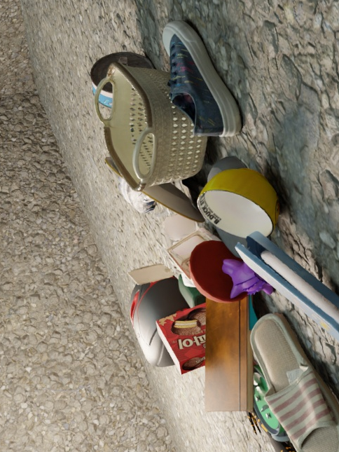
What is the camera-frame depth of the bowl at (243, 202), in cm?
92.6
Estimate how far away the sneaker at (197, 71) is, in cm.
100.6
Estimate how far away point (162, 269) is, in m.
1.15
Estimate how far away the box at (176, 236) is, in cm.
134.0
